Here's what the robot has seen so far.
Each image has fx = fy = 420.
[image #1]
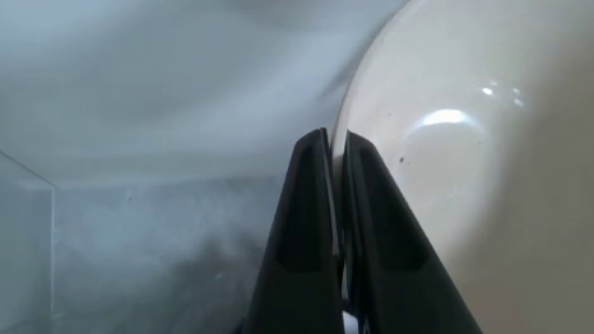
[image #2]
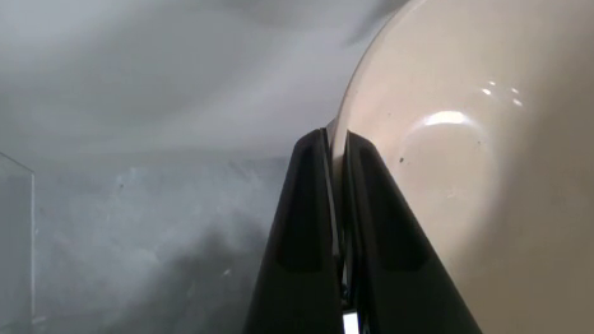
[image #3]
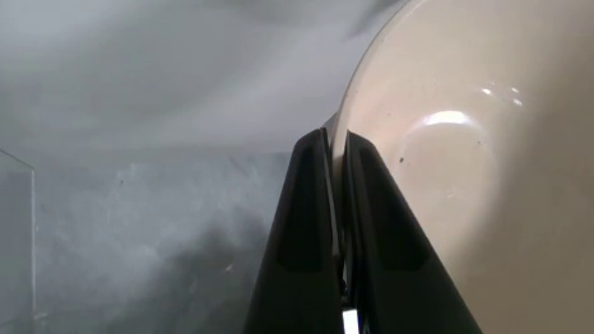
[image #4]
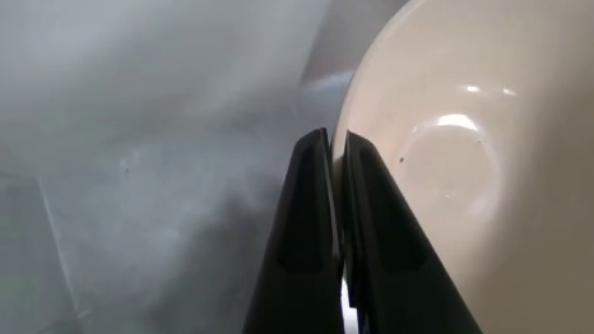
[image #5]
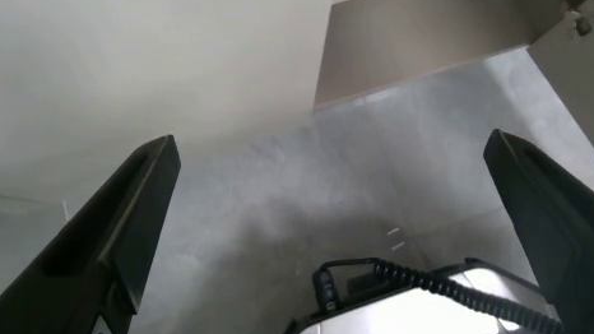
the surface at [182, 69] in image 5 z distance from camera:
13.4 inches
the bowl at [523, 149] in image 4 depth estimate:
6.7 inches
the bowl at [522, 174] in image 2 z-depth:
7.1 inches
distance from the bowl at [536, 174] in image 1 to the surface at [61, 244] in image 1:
31.1 inches
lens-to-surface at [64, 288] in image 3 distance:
25.9 inches
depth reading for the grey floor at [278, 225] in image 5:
27.1 inches
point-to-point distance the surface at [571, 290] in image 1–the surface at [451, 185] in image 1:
2.4 inches
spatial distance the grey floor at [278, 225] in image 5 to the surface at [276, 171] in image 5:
3.5 inches
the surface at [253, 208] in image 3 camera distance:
30.2 inches
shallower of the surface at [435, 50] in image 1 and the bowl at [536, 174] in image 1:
the surface at [435, 50] in image 1
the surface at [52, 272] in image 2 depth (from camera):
25.9 inches
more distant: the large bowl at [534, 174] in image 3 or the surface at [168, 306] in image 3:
the surface at [168, 306] in image 3
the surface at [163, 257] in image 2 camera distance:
28.0 inches
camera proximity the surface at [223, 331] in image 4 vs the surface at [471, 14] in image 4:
the surface at [471, 14] in image 4
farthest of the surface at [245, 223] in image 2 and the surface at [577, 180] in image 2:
the surface at [245, 223] in image 2
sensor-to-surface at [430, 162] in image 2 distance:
7.0 inches
